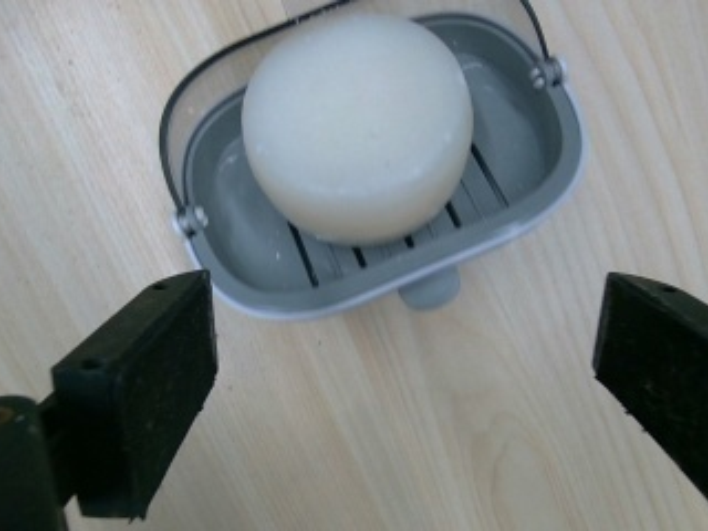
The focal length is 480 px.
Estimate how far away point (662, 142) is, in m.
0.206
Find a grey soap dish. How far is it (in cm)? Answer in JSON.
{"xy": [286, 275], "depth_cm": 19.6}
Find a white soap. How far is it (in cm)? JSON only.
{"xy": [357, 113], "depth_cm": 15.0}
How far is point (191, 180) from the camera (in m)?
0.187
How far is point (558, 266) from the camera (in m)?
0.210
